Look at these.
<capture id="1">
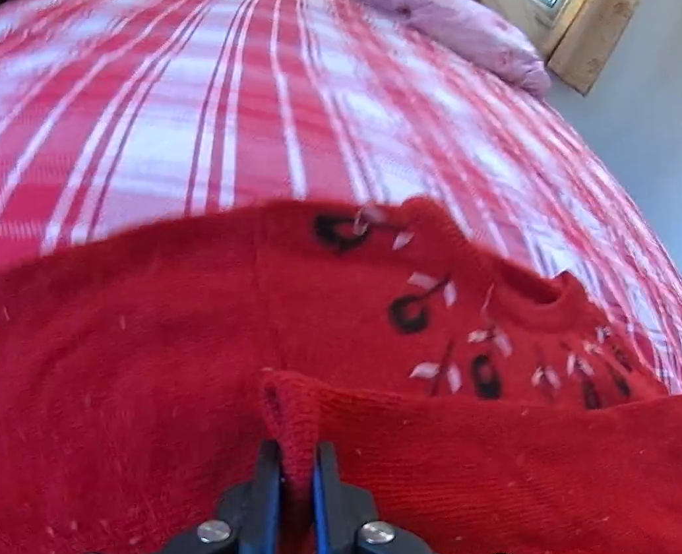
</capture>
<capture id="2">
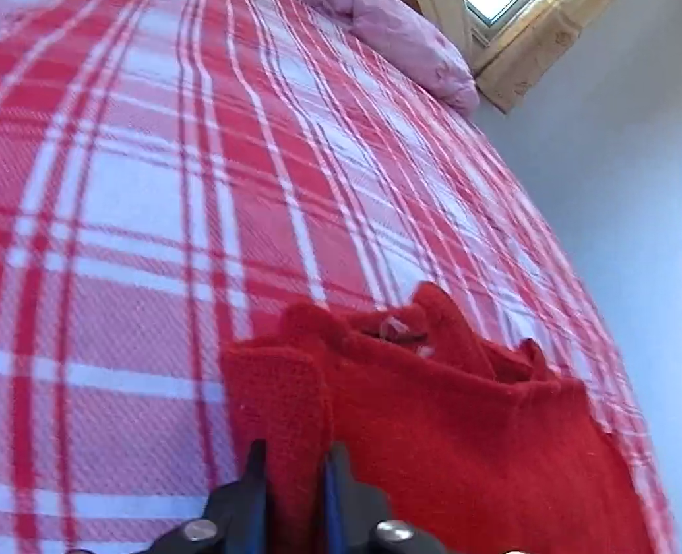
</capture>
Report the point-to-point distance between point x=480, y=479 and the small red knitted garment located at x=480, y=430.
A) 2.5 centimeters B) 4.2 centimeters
A
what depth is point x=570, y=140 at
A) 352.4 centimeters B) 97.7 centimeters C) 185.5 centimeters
C
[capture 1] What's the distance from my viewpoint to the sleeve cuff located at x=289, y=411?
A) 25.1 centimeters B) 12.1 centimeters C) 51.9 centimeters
B
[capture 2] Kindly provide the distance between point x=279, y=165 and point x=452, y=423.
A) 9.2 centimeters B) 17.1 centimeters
B
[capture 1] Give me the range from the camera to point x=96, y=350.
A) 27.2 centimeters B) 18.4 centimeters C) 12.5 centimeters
C
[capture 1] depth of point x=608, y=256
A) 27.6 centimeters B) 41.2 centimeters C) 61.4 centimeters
B
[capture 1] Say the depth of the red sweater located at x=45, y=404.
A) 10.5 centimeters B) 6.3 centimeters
A
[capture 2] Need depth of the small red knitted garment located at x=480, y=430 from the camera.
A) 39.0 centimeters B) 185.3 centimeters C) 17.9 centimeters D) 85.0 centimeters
C
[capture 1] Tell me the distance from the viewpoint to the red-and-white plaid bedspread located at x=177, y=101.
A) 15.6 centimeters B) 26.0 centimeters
B
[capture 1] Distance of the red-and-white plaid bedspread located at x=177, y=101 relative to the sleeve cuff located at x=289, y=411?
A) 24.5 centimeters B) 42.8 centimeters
A
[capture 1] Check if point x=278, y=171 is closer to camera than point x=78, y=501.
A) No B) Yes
A
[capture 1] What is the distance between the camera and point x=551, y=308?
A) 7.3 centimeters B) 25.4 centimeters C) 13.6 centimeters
B
